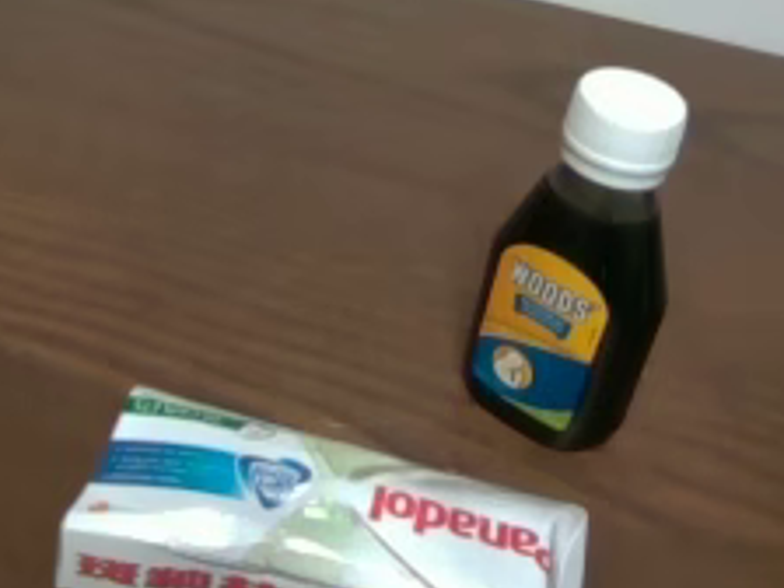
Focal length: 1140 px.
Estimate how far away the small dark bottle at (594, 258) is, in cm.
31.2
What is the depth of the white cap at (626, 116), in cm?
29.5
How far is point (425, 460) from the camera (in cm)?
33.0
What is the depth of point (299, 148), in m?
0.461
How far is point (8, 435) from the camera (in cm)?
31.4
